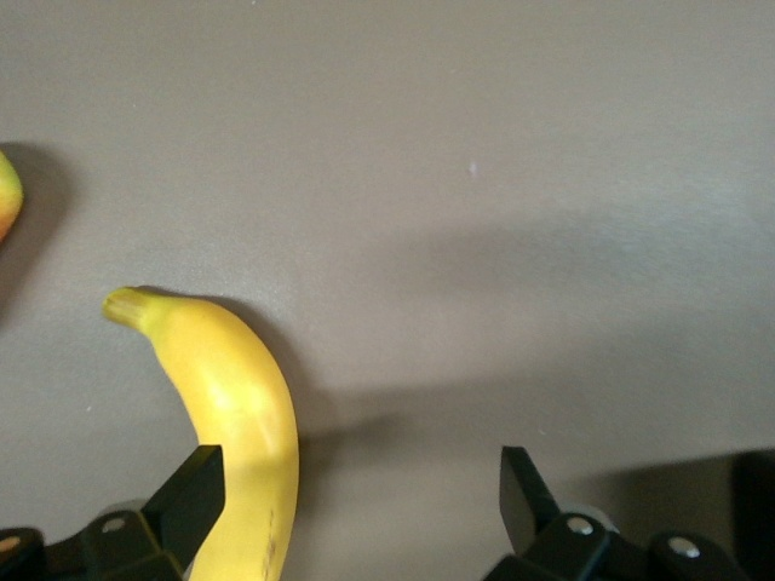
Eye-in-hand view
Suppose you drive the end effector forward by 0.046 m. Would you still come up short of the banana seen at (224,374)?
No.
left/right + up/down from the gripper axis to the banana seen at (224,374)
I need it in meters. Roughly is fine. Reply in plain English.
0.05 m left and 0.03 m up to line up with the banana seen at (224,374).
